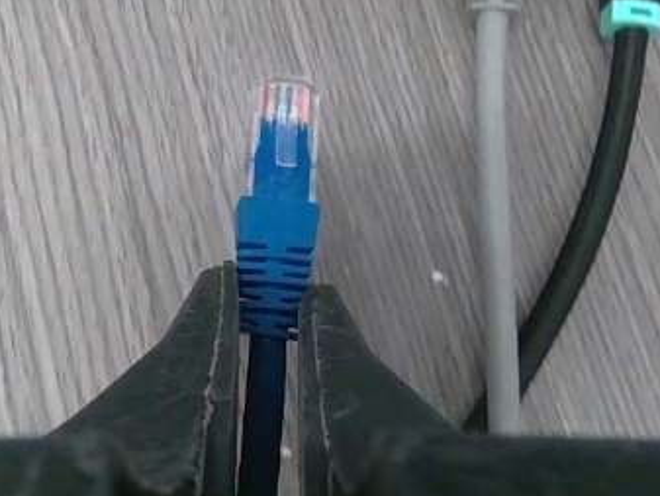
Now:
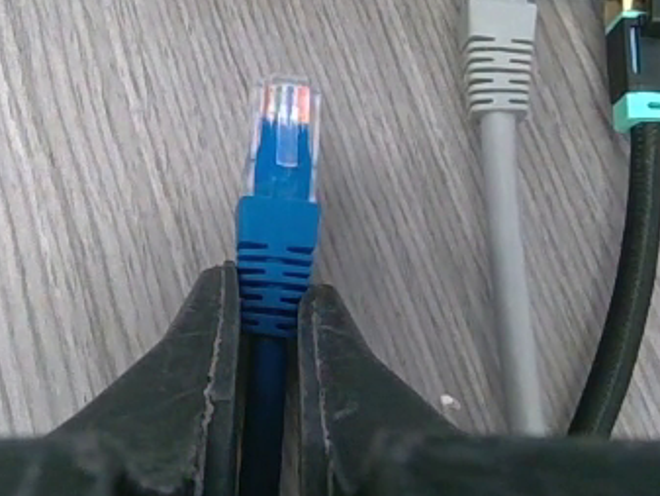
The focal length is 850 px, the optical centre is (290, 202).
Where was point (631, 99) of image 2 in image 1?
[616, 4]
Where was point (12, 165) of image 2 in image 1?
[60, 54]
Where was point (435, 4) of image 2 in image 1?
out of view
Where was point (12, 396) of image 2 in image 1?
[55, 252]
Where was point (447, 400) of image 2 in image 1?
[438, 277]
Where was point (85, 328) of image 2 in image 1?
[119, 197]
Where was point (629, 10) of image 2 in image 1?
out of view
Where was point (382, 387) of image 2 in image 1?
on the gripper
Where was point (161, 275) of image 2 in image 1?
[188, 155]
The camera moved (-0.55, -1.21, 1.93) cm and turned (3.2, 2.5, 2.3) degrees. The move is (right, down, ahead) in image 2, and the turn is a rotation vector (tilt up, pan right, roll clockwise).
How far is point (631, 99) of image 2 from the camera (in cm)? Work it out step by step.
Match in image 1: (616, 4)
Lens distortion: small
With the camera's turn undone = (616, 4) rotated by (-3.2, -2.5, -2.3) degrees = (564, 44)
Shift in x = 564 − 631 = -67 px
Pixels from centre = 564 − 290 = 274 px
Depth = (focal length × move right − pixels from centre × move ahead) / shift = (850 × (-0.55) − 274 × 1.93) / (-67) = (-467.5 − 528.82) / (-67) = -996.32 / (-67) = 14.9 cm
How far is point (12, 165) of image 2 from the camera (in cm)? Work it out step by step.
Match in image 1: (60, 54)
Lens distortion: small
With the camera's turn undone = (60, 54) rotated by (-3.2, -2.5, -2.3) degrees = (17, 111)
Shift in y = 111 − 165 = -54 px
Pixels from centre = 111 − 202 = -91 px
Depth = (focal length × move down − pixels from centre × move ahead) / shift = (850 × (-1.21) − (-91) × 1.93) / (-54) = (-1028.5 − (-175.63)) / (-54) = -852.87 / (-54) = 15.8 cm
